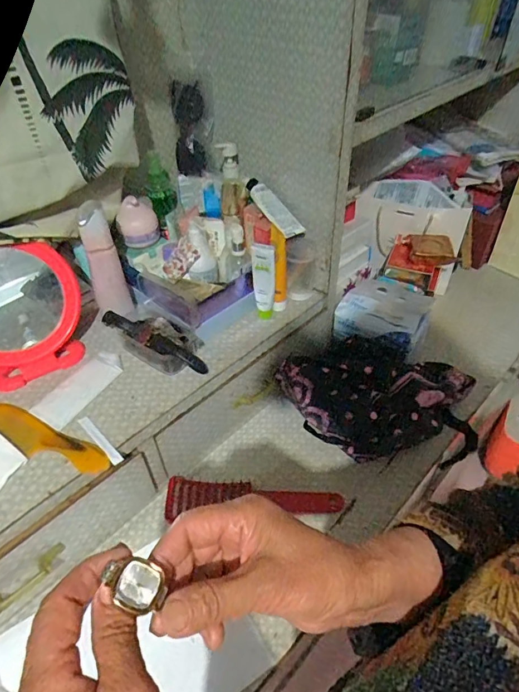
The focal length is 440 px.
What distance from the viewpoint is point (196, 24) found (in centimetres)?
60.4

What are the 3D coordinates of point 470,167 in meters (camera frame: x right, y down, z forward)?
(0.455, -0.386, 0.948)

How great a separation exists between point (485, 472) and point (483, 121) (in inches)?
36.42

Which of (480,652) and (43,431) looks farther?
(43,431)

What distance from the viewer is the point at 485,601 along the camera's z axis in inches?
9.43

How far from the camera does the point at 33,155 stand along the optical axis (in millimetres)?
569

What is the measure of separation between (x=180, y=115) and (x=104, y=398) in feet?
1.480

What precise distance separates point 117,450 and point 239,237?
1.127 feet

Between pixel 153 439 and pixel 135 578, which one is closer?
pixel 135 578

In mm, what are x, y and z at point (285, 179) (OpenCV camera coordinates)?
(41, -256, 679)

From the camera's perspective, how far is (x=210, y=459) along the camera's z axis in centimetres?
71.6

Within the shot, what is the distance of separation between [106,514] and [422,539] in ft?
1.402

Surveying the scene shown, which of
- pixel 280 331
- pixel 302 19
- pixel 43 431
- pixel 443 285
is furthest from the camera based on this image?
pixel 443 285

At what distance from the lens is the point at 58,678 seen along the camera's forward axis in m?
0.199

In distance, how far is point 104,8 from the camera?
0.525 metres

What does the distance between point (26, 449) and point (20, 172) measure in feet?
1.160

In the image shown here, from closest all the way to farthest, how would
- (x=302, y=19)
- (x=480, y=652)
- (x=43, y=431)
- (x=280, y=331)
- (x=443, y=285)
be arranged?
(x=480, y=652), (x=302, y=19), (x=43, y=431), (x=280, y=331), (x=443, y=285)

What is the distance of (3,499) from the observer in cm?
50.2

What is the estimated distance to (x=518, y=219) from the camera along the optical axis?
1.033m

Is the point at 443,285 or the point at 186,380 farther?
the point at 443,285

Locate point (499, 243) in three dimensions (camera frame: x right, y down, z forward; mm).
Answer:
(571, -243, 1046)

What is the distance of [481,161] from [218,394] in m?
0.791

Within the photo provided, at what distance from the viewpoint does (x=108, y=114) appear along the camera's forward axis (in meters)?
0.574
